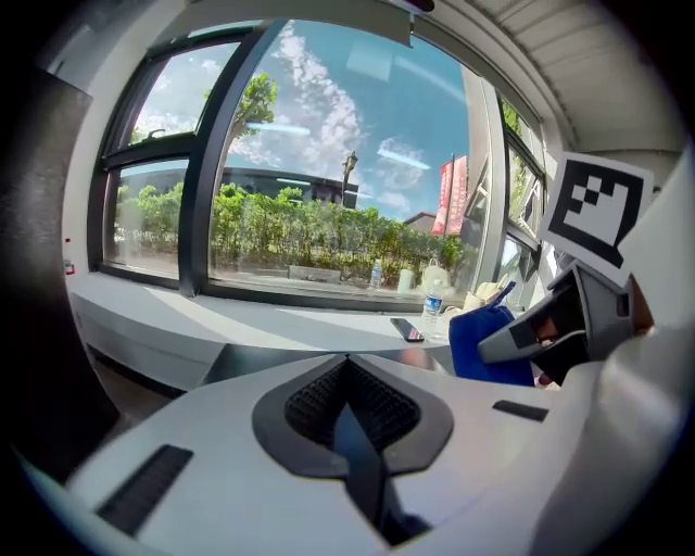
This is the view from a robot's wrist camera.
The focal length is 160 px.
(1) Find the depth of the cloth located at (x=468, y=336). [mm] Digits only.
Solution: 145
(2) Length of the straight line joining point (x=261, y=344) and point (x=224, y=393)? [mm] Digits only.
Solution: 428
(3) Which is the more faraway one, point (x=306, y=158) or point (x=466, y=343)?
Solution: point (x=306, y=158)
